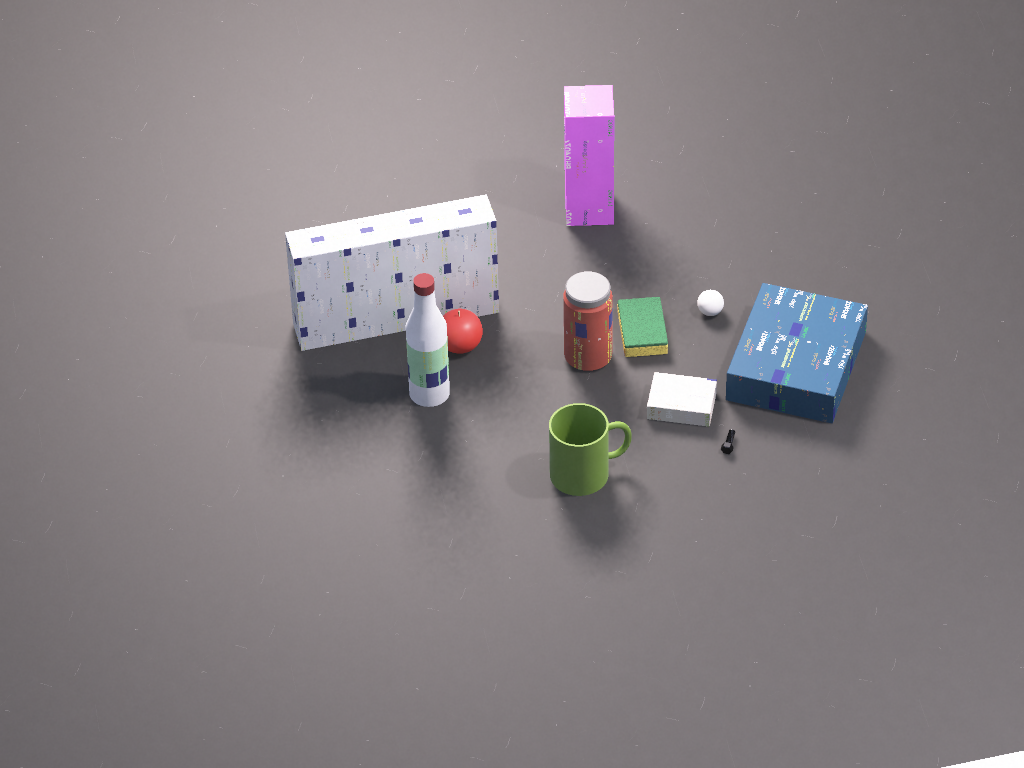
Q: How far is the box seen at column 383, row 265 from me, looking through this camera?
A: approx. 17.1 ft
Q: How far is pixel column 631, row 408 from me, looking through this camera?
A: approx. 17.1 ft
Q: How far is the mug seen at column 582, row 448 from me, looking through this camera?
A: approx. 16.4 ft
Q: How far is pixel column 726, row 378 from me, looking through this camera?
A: approx. 17.0 ft
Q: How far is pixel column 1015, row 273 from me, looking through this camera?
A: approx. 17.7 ft
